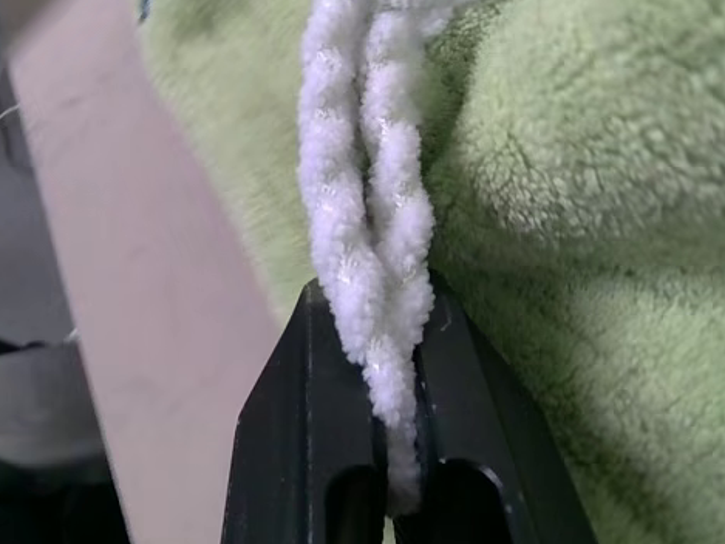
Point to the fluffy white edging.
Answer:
(371, 224)

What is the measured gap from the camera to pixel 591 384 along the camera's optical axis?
0.080 meters

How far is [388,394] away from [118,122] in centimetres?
17.3

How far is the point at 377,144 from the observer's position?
75 mm

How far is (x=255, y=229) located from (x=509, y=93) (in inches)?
2.11

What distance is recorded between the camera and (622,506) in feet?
0.263

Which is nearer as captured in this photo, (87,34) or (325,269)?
(325,269)

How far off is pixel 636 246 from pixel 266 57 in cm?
7.3

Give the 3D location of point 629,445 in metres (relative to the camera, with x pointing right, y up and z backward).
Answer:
(0.033, -0.022, -0.080)

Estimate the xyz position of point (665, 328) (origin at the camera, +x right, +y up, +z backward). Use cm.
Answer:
(3.7, -0.7, -7.8)

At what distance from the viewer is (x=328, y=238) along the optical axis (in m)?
0.070

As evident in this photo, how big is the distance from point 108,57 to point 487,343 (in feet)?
0.670

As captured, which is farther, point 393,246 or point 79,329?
point 79,329

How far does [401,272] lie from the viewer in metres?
0.071

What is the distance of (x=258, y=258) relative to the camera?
10.9 cm

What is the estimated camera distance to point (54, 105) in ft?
0.730

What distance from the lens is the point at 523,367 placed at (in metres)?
0.084
